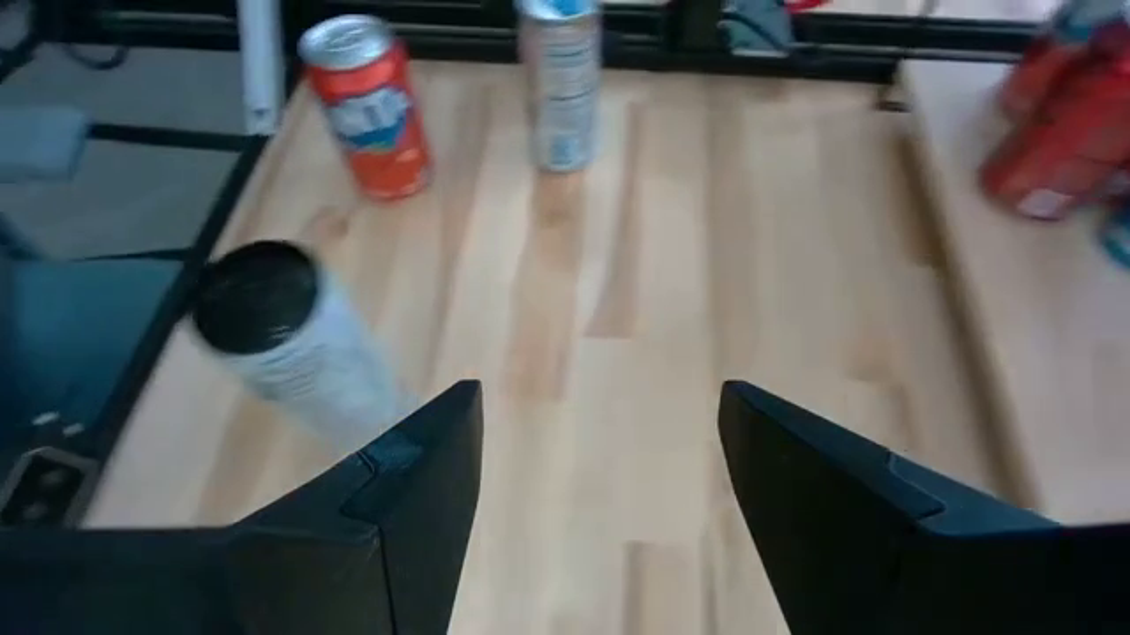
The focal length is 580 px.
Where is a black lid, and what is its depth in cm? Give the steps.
Pixel: (256, 291)
Edge pixels: (196, 298), (316, 298)
Apparent span = 316 - 196 = 120 px
True span: about 4.9 cm
Distance from the camera = focal length * true span / apparent span = 580 * 4.9 / 120 = 23.7 cm
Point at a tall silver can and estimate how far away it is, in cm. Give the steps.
Pixel: (571, 76)
Edge pixels: (527, 85), (597, 85)
Apparent span = 597 - 527 = 70 px
True span: about 4.9 cm
Distance from the camera = focal length * true span / apparent span = 580 * 4.9 / 70 = 40.6 cm
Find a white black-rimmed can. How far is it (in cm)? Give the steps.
Pixel: (279, 325)
Edge pixels: (252, 390), (348, 302)
Apparent span = sqrt((348 - 252)^2 + (390 - 302)^2) = 130 px
True span: about 5.2 cm
Distance from the camera = focal length * true span / apparent span = 580 * 5.2 / 130 = 23.2 cm
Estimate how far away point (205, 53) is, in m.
0.561
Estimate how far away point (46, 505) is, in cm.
30.9
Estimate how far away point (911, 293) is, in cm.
40.0
